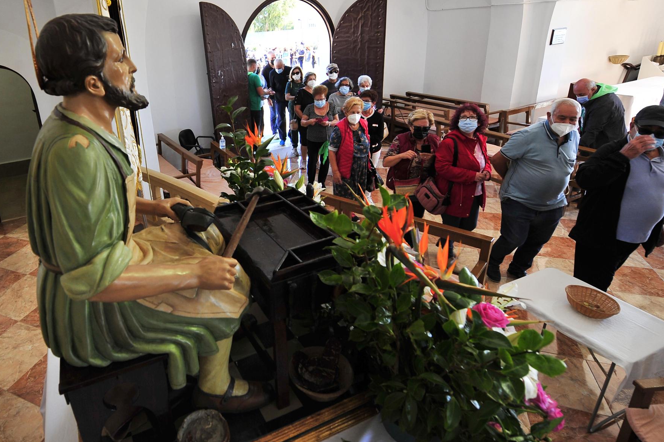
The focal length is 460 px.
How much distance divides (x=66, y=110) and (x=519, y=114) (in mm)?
9617

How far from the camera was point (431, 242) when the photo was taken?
16.0 feet

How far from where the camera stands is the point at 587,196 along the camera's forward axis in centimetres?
316

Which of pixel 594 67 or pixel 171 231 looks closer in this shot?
pixel 171 231

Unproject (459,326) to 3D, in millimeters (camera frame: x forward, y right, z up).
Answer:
(1232, 338, -280)

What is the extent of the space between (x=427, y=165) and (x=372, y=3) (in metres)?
6.12

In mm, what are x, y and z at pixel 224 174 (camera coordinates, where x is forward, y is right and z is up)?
(2567, -603, 261)

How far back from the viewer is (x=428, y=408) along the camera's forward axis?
1.33m

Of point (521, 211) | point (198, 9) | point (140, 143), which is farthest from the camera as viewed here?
point (198, 9)

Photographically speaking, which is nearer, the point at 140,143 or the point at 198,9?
the point at 140,143

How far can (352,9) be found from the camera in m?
8.68

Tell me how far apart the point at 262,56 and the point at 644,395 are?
9495mm

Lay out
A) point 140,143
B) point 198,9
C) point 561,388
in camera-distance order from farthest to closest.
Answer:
point 198,9 > point 140,143 > point 561,388

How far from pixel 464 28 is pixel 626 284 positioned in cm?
703

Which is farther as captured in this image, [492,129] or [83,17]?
[492,129]

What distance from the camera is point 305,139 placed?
23.2ft

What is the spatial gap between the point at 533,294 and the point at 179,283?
2.22 metres

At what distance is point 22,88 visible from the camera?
759 cm

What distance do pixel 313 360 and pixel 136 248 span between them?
73 cm

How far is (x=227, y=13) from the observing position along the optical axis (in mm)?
7455

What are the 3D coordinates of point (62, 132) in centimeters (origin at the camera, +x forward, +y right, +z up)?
(107, -63, 21)

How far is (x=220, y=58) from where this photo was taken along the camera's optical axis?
7397mm

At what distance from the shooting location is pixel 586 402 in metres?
2.83
